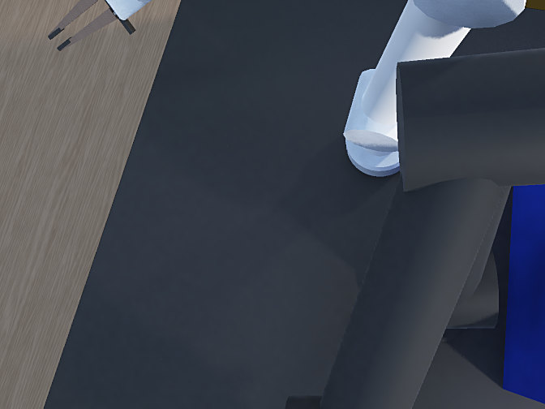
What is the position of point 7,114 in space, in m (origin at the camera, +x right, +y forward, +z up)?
(-0.793, 1.799, 0.271)

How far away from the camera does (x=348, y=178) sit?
0.843m

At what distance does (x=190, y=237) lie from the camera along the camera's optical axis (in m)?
0.862

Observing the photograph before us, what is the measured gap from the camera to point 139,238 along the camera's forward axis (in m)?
0.874

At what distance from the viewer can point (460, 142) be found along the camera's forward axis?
36.4cm

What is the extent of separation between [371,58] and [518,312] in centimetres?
39.3

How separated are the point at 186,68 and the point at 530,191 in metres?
0.508

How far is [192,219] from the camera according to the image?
867mm

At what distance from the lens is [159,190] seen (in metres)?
0.885

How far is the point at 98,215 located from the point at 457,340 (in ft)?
3.796

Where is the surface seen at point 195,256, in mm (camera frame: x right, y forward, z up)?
(-107, 855, -73)

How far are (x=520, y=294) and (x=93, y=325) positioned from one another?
1.829 feet

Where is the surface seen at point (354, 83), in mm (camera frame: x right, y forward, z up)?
(114, 872, 170)

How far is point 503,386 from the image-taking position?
2.476 ft

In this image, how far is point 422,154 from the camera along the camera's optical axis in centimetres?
37.0

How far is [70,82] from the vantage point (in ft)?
5.860
